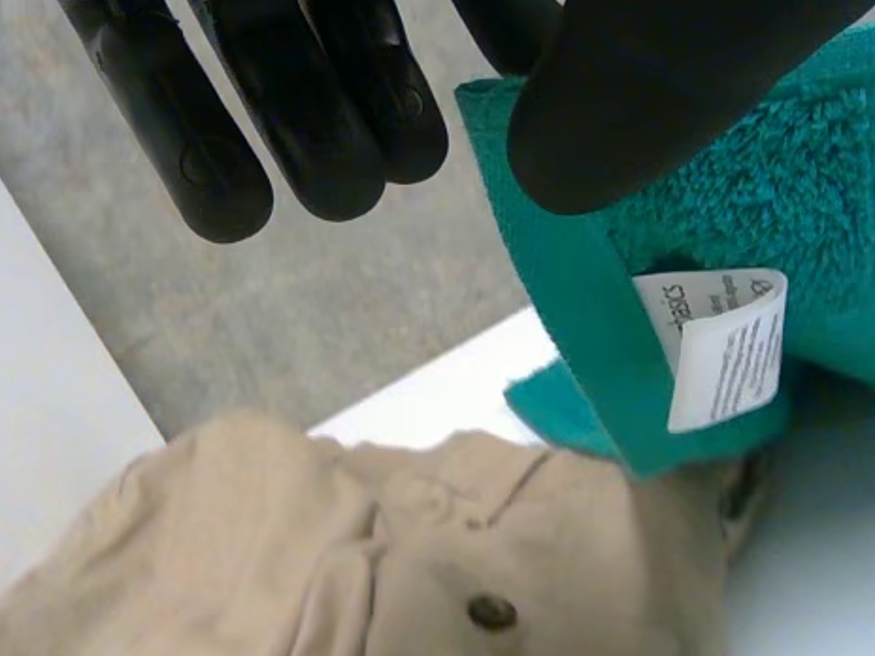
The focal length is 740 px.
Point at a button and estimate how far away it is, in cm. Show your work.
Position in the image: (493, 611)
Edges: (465, 607), (515, 619)
Span in pixels = sqrt((515 - 465)^2 + (619 - 607)^2) = 51 px
True span ≈ 1.6 cm
Distance = focal length * true span / span in pixels = 740 * 1.6 / 51 = 23.2 cm
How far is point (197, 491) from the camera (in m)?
0.394
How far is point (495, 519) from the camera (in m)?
0.316
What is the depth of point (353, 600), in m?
0.240
